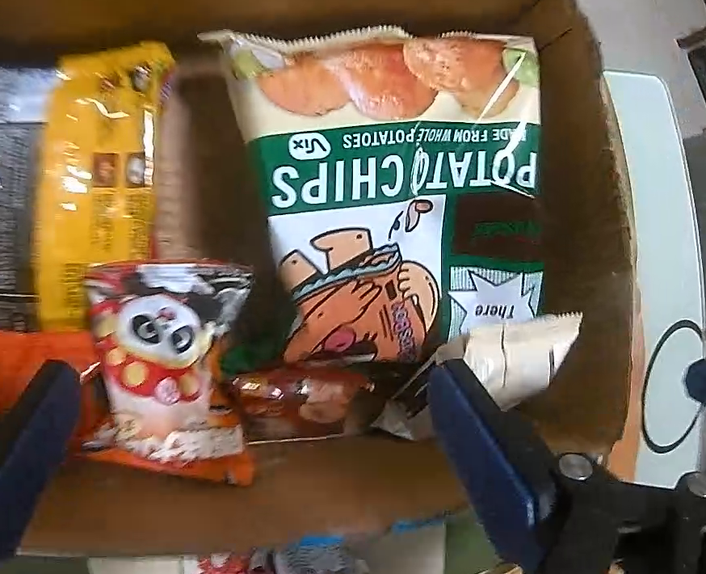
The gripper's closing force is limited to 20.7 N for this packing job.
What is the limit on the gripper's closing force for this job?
The closing force is limited to 20.7 N.

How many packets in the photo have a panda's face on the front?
Just one

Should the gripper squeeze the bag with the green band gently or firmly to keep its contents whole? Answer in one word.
Gently

What is the Euclidean distance between the panda packet at (169, 365) and the potato chips bag at (395, 195)?
4.8 in or so.

Need to know how much deeper the spot at (170, 569) is than the spot at (396, 193).
About 2.3 in further away.

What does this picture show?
A gripper with dark blue fingers reaches over an open cardboard box holding several colourful snack packets, including a bag of potato chips.

What depth would a depth sensor at the camera report for the yellow packet at (96, 179)?
8.4 in.

How far is the potato chips bag at (395, 195) from me, looking through this camera?
About 8.3 in from the camera.

